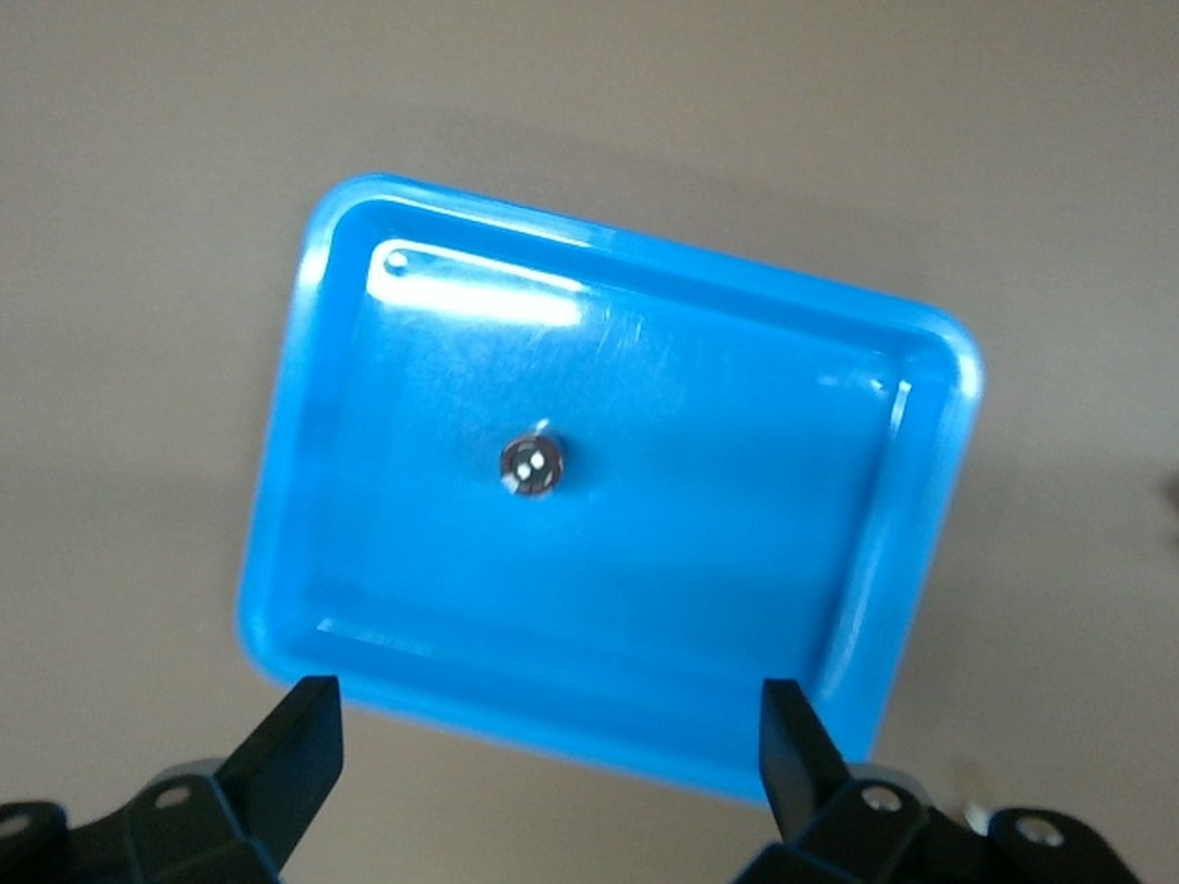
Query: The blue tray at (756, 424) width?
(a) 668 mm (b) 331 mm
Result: b
